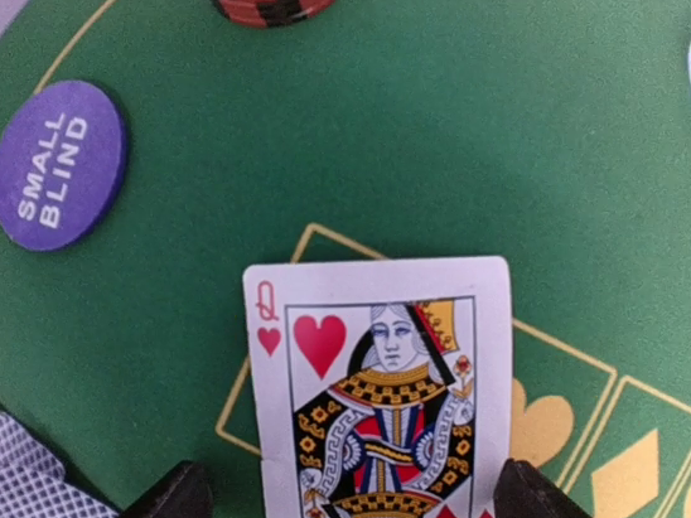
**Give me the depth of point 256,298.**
9.5 cm.

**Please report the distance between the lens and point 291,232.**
9.6 cm or so.

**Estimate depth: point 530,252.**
About 9.6 cm.

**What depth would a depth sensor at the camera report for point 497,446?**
Point 497,446 sits about 9.3 cm away.

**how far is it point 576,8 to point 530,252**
Roughly 7.6 cm in a straight line.

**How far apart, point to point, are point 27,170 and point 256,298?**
About 7.5 cm apart.

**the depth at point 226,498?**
Approximately 9.3 cm.

